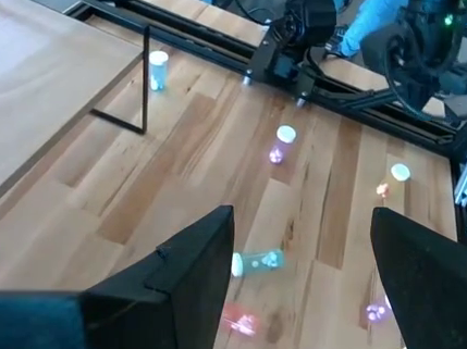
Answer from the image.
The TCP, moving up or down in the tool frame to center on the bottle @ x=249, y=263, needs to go 0.209 m down.
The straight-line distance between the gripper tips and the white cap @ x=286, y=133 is 0.404 m.
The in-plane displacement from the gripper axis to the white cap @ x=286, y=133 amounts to 0.001 m right and 0.078 m down.
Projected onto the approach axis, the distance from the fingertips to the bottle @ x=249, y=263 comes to 0.269 m.
